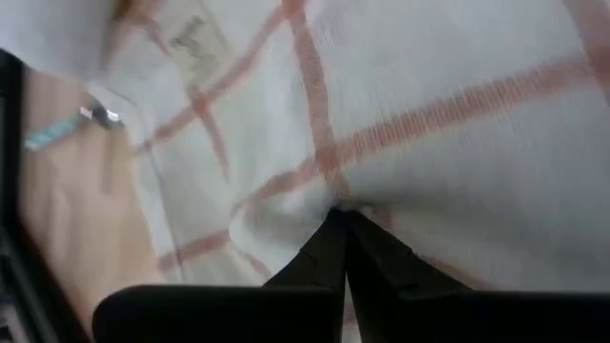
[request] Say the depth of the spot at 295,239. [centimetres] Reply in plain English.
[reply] In camera coordinates, the spot at 295,239 has a depth of 11.8 centimetres.
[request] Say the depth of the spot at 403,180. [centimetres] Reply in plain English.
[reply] In camera coordinates, the spot at 403,180 has a depth of 9.8 centimetres.
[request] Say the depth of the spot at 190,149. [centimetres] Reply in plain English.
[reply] In camera coordinates, the spot at 190,149 has a depth of 16.1 centimetres.
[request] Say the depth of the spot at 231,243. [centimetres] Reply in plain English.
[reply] In camera coordinates, the spot at 231,243 has a depth of 14.1 centimetres.
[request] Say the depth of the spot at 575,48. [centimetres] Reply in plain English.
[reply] In camera coordinates, the spot at 575,48 has a depth of 7.6 centimetres.
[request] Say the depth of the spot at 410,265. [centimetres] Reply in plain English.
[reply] In camera coordinates, the spot at 410,265 has a depth of 6.7 centimetres.
